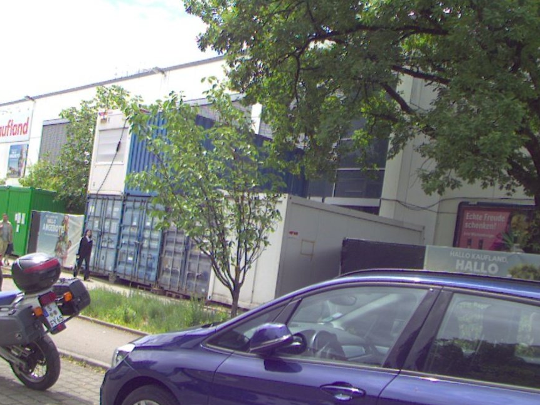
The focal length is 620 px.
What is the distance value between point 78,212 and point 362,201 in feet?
39.6

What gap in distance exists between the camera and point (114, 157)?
20682 millimetres

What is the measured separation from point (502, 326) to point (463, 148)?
560 centimetres

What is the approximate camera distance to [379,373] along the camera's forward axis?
15.4 feet

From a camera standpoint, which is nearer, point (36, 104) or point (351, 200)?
point (351, 200)

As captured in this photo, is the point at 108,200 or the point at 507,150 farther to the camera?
the point at 108,200

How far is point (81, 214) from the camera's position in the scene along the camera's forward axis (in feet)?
86.8

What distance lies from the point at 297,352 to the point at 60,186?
23701 millimetres

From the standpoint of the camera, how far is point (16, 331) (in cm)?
517

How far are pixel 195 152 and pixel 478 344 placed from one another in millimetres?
6016

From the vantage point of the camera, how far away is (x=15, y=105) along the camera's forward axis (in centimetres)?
5087

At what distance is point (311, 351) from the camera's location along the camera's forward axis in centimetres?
363

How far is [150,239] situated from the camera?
61.0ft

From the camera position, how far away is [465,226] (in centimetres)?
2475

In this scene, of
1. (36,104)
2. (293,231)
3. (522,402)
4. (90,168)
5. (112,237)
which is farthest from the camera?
(36,104)

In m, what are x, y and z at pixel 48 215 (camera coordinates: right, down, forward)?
(-8.64, 0.47, 23.59)

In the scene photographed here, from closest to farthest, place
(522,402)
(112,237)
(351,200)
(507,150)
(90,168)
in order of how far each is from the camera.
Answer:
(522,402)
(507,150)
(112,237)
(90,168)
(351,200)

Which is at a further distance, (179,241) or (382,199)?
(382,199)

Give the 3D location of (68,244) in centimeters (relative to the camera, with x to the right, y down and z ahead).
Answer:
(-741, 146, 2221)

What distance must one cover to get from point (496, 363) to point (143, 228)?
16.0m

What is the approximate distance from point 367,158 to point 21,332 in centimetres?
1914

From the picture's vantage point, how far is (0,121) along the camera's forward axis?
5278 cm

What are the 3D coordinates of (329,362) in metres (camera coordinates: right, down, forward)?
(0.35, 0.90, 3.58)
